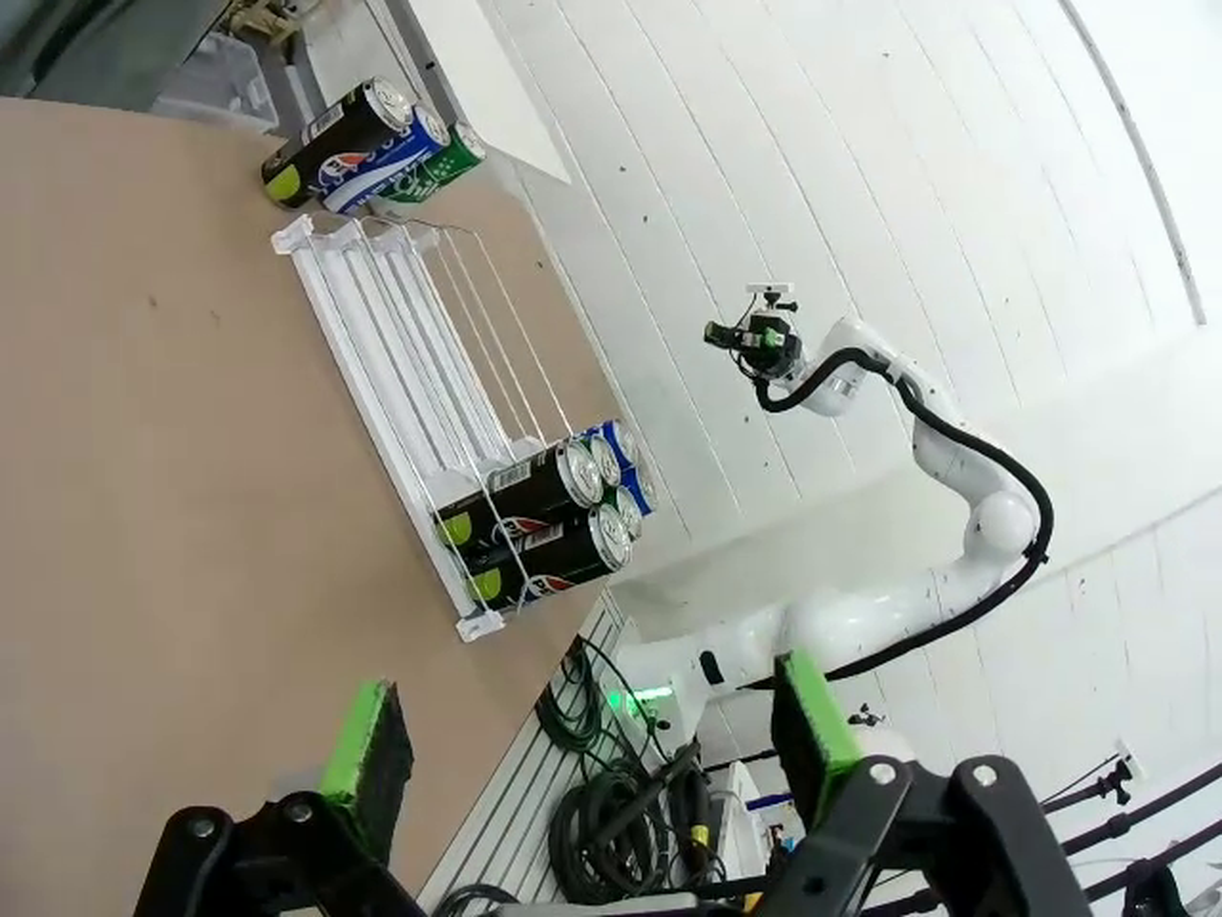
**Let's figure out how wide the black can seen at (575, 553) is. (Unit: meters) A rough figure will do. Digits only.**
0.05

**How far away from the viewer does the white rack sit, in meters? A rough figure will do. Digits only.**
0.63

**Compute the real length of the black can seen at (575, 553). (Unit: meters) A rough figure will do. Digits only.**
0.14

